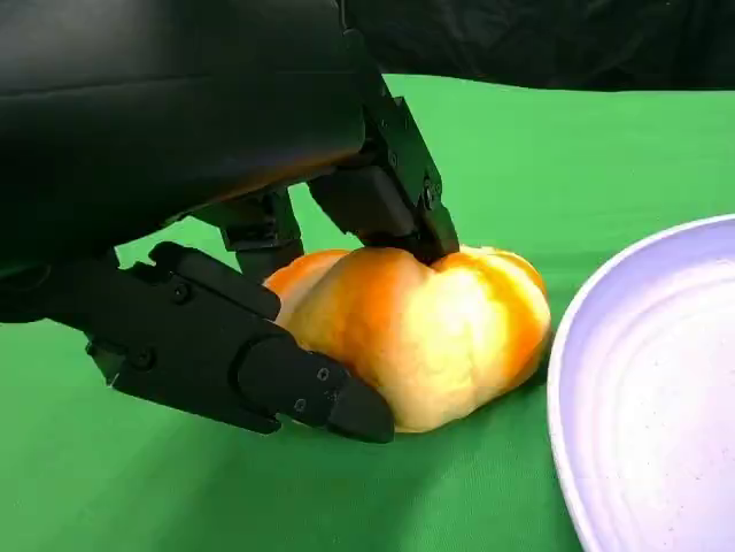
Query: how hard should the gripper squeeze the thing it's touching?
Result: squeeze it gently, since it looks soft and could get squashed.
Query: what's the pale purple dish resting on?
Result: the dish is resting on a green surface.
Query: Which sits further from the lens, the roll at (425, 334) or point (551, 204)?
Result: Point (551, 204).
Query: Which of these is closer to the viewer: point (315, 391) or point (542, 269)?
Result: Point (315, 391).
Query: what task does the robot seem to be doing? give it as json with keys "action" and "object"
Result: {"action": "grasping", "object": "orange and cream bun-like item"}
